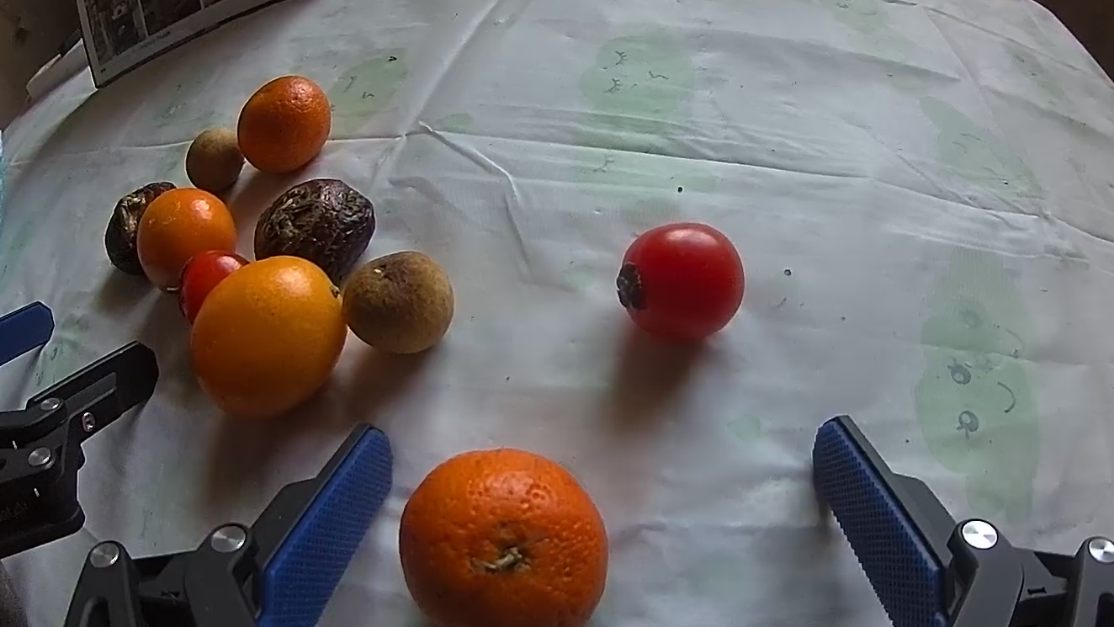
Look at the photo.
Stretching a string straight from the camera to each, which of the orange at pixel (501, 532) or the brownish round fruit at pixel (398, 300) needs more string?
(A) the brownish round fruit
(B) the orange
-> (A)
If the brownish round fruit at pixel (398, 300) tows the red tomato-like fruit at pixel (679, 284) behind it, which way is the pair heading in the image, left or right?
(A) left
(B) right
-> (A)
Which sideways nudge to the orange at pixel (501, 532) is the risky one with the red tomato-like fruit at pixel (679, 284) nearby, left or right from the camera's view?
(A) left
(B) right
-> (B)
